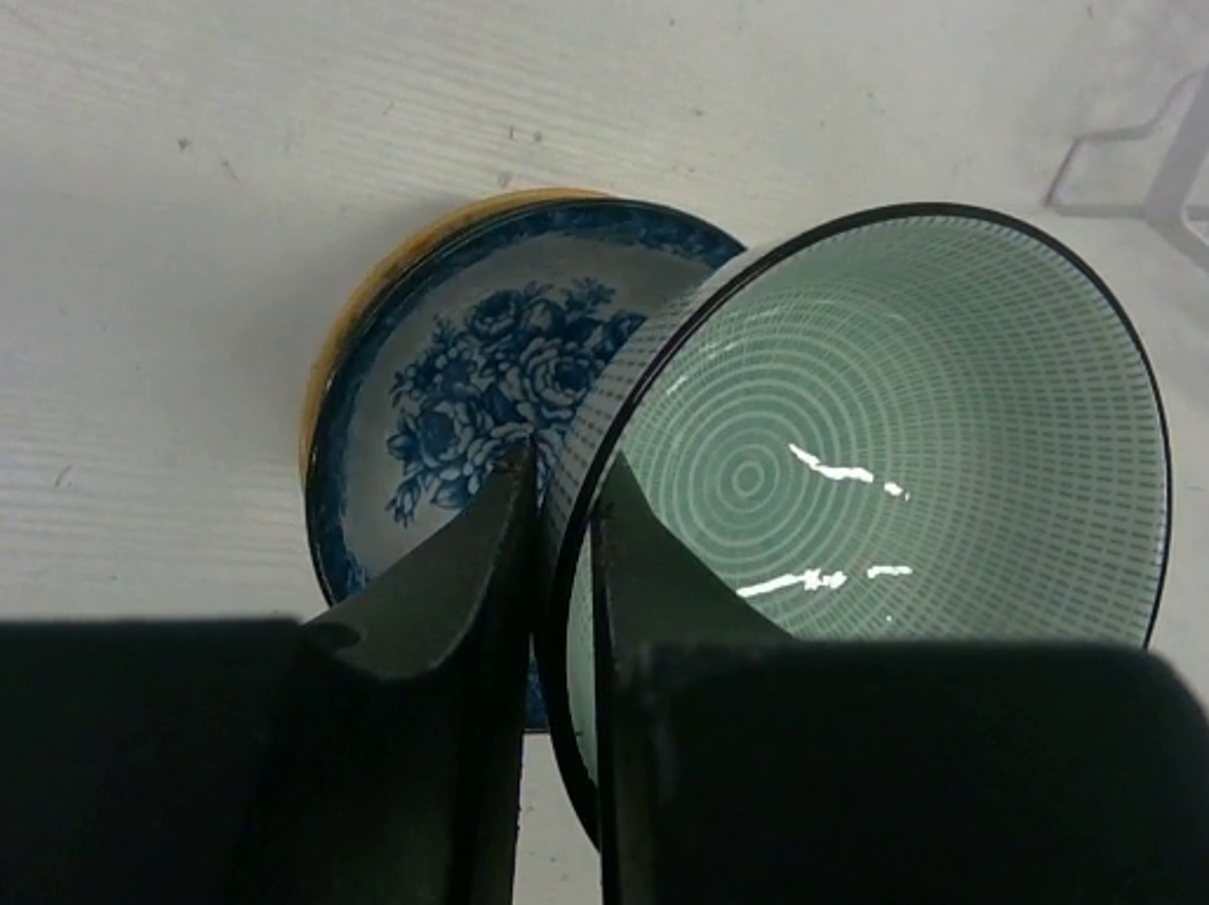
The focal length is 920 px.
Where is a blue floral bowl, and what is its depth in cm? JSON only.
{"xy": [478, 351], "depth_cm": 22.5}
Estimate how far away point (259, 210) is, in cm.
24.3
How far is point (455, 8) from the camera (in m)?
0.25
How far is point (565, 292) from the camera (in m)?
0.23
